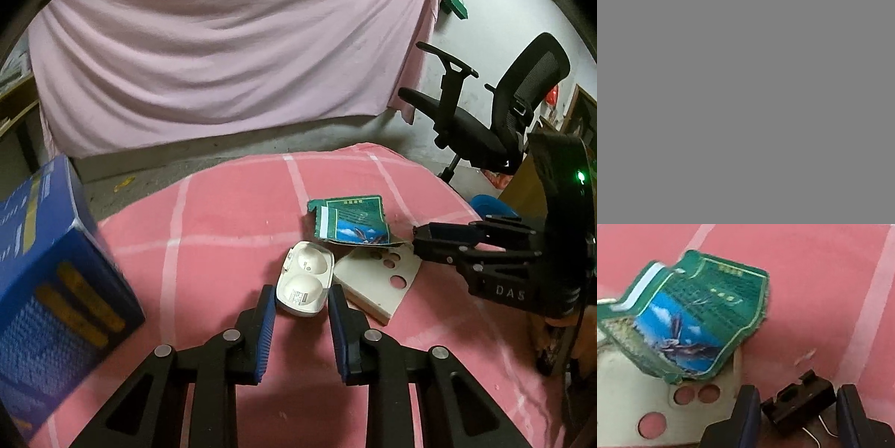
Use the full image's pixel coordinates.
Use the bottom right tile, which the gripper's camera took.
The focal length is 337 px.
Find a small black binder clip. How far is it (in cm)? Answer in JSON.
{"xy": [797, 406], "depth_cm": 11.3}
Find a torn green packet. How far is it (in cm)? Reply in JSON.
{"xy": [693, 321], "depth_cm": 14.0}
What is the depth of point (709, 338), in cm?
13.6
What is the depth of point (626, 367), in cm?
13.7
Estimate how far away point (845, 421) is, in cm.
9.6
